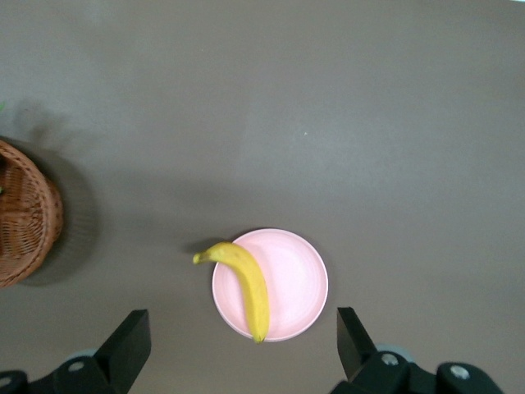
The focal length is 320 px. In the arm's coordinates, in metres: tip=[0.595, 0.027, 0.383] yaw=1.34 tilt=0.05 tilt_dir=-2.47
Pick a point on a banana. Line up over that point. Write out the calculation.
Banana: at (228, 254)
Spot straight below the gripper: (265, 214)
Offset right in the picture ≈ -0.059 m
Offset up in the picture ≈ -0.058 m
Picture right, in the arm's axes = (cos(yaw), sin(yaw)) = (cos(1.34), sin(1.34)) = (0.229, 0.973)
Picture up, in the arm's axes = (-sin(yaw), cos(yaw)) = (-0.973, 0.229)
Move = offset right × picture right + offset up × picture up = -0.059 × (0.229, 0.973) + (-0.058) × (-0.973, 0.229) = (0.043, -0.071) m
Goal = tip + move = (0.595, 0.027) + (0.043, -0.071) = (0.638, -0.044) m
Length of the move = √(0.043² + (-0.071)²) = 0.083 m
Already lined up (within 0.02 m)? 0.083 ≥ 0.02, so no
